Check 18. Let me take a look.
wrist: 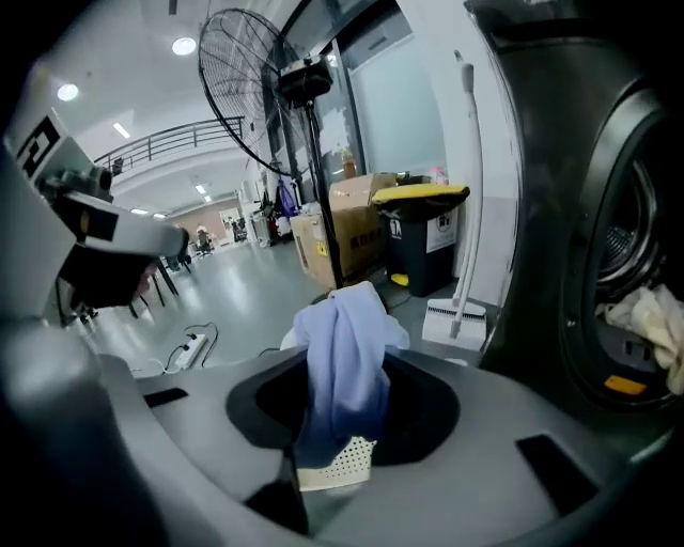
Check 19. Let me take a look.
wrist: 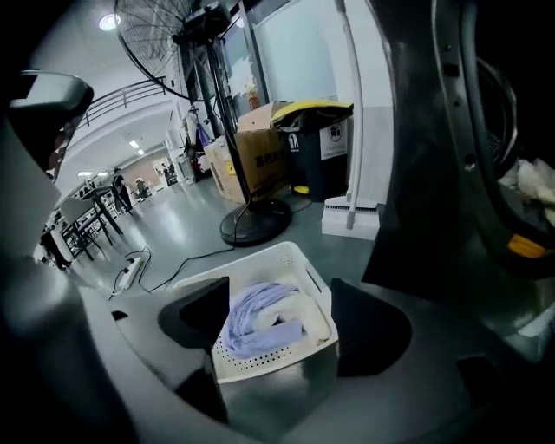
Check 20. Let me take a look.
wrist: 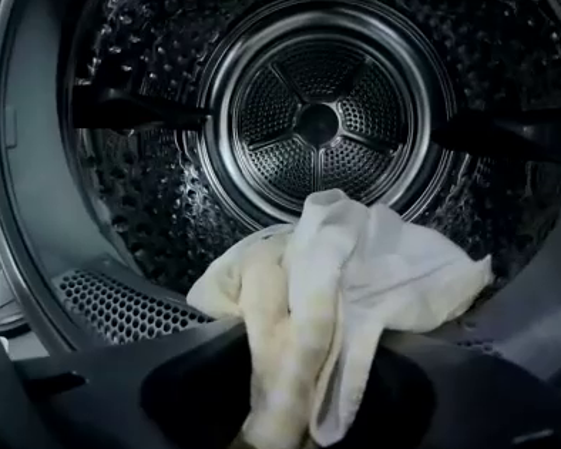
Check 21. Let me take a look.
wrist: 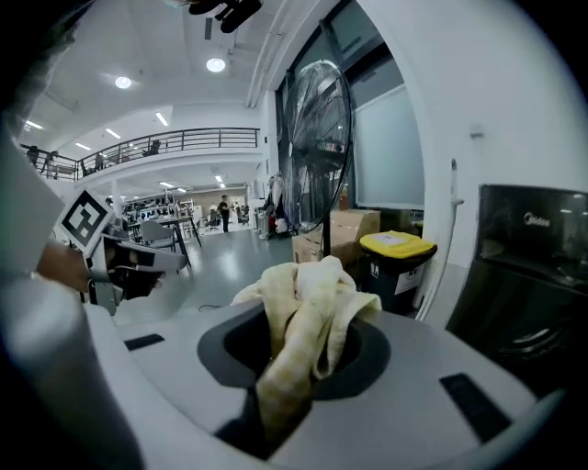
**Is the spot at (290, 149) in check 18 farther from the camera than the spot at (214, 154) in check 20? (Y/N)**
Y

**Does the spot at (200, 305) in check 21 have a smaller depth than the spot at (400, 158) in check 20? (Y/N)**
N

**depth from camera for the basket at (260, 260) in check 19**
0.349 m

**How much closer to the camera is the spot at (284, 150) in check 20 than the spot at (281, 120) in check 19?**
0.132 m

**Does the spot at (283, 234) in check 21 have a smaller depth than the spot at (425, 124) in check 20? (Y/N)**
N

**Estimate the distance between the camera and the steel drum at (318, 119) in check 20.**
0.455 m

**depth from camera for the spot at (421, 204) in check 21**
0.989 m

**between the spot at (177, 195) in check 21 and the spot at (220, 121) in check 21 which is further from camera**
The spot at (177, 195) in check 21

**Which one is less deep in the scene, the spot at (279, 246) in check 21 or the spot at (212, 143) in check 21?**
The spot at (279, 246) in check 21

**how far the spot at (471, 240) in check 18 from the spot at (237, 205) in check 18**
6.311 m

